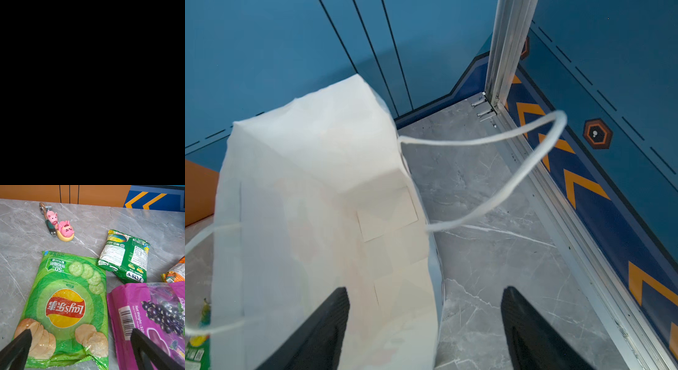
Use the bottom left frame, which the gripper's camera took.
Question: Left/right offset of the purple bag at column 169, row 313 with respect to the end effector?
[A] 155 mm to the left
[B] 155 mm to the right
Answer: [B]

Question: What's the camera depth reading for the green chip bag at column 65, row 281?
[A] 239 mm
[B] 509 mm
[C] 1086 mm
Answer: [A]

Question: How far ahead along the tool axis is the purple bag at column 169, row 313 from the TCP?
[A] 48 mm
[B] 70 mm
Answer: [B]

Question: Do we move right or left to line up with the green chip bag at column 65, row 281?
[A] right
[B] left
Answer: [B]

